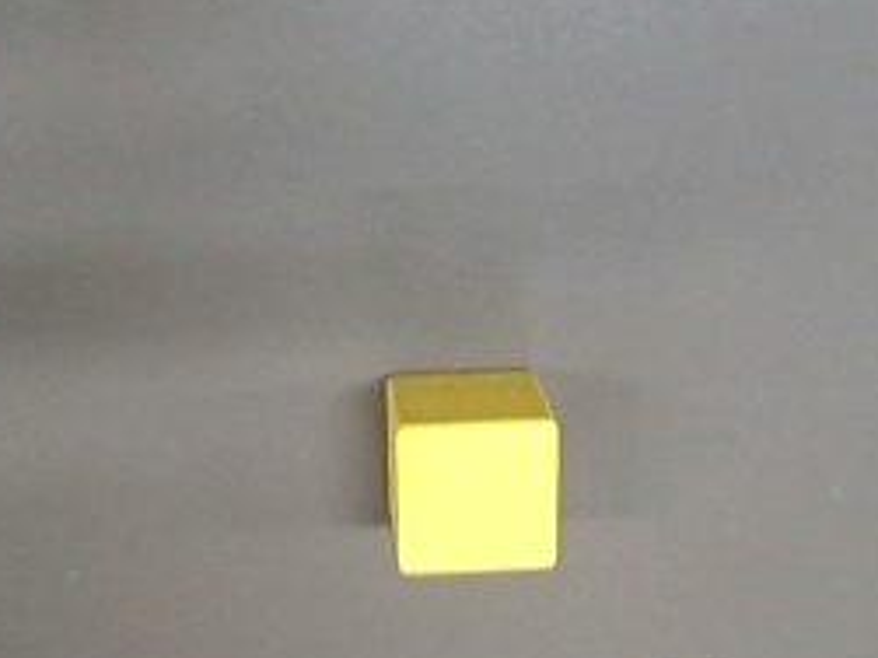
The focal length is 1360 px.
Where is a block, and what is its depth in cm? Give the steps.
Pixel: (473, 470)
Edges: (470, 373), (477, 576)
Size in pixels = √((477 − 470)² + (576 − 373)²) = 203 px
True size ≈ 6.4 cm
Depth = focal length × true size ÷ size in pixels = 1360 × 6.4 ÷ 203 = 42.9 cm
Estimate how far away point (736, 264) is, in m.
0.451
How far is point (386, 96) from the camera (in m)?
0.435
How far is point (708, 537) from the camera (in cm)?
47.5
